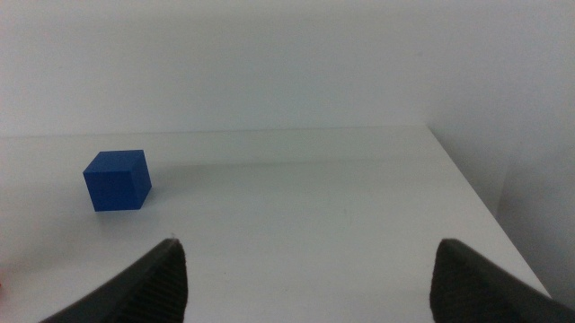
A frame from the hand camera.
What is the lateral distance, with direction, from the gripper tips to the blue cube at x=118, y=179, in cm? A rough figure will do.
left: 19
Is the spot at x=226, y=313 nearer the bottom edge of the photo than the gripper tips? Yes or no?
Yes
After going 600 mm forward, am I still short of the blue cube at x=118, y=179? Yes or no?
No
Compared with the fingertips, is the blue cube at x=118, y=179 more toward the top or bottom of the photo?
Top
